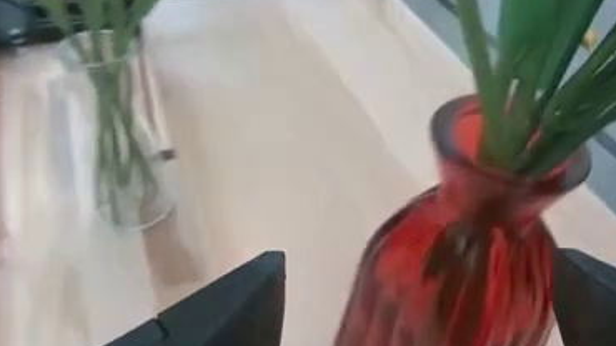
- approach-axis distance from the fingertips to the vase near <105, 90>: 24.9 centimetres
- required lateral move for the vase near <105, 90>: left
